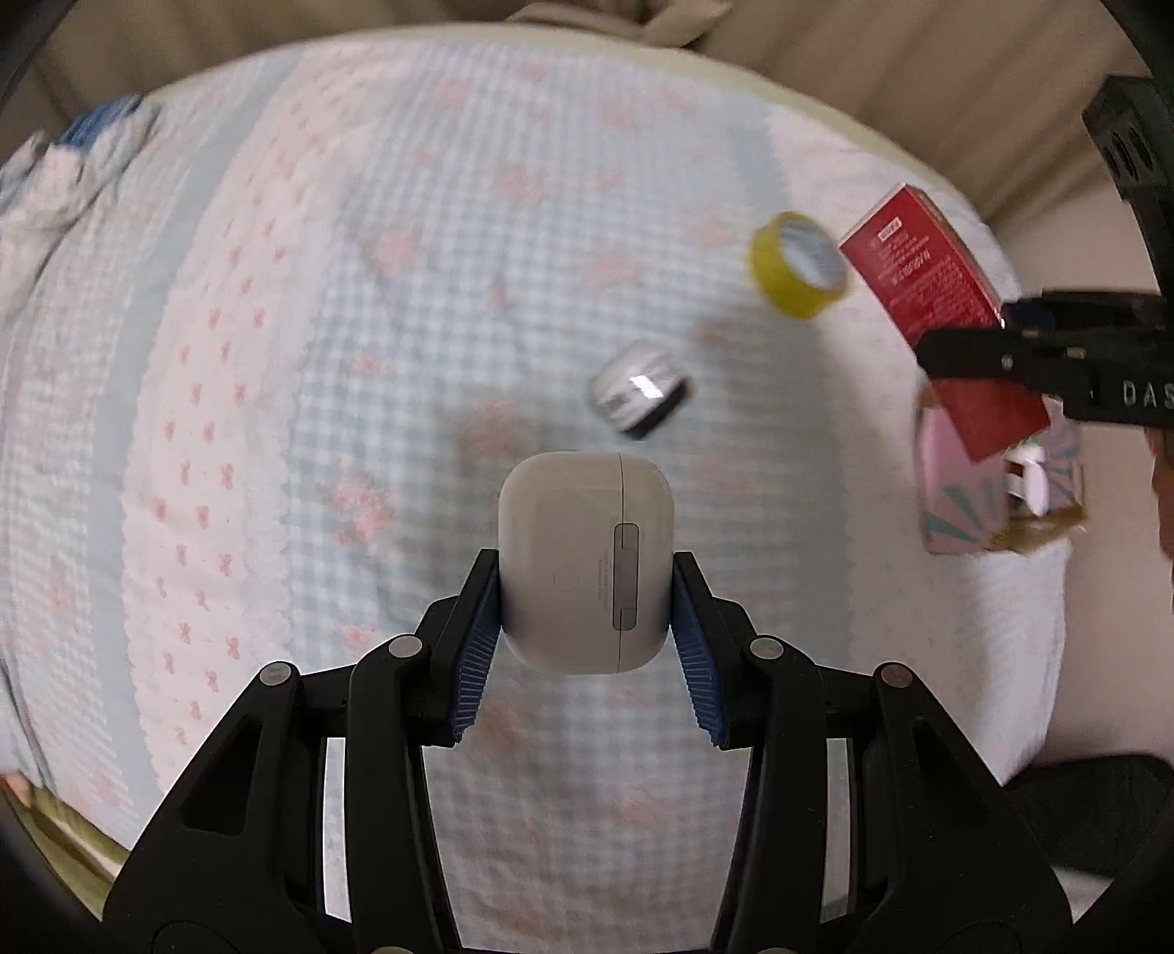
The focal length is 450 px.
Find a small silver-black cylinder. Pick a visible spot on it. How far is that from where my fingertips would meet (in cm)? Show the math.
Where the fingertips would meet: at (590, 569), depth ~ 13.1 cm
Small silver-black cylinder: at (639, 393), depth ~ 31.1 cm
Forward = object depth - fingertip depth = 31.1 - 13.1 = 18.0 cm
Right of the fingertips ~ 3.4 cm
Down from the fingertips ~ -7.5 cm
Distance = sqrt(forward**2 + right**2 + down**2) = sqrt(18.0**2 + 3.4**2 + (-7.5)**2) = 19.8 cm
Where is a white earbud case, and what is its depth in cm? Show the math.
Location: (585, 544)
Edge pixels: (499, 563), (672, 563)
Apparent size = 672 - 499 = 173 px
Actual size ~ 4.2 cm
Distance from the camera = focal length * actual size / apparent size = 450 * 4.2 / 173 = 10.9 cm
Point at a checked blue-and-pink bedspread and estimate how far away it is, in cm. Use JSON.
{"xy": [331, 368], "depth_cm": 29.2}
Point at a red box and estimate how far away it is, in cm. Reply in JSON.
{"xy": [932, 279], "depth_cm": 13.5}
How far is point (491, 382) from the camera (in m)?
0.32
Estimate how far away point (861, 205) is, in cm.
49.1
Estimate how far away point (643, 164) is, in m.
0.41
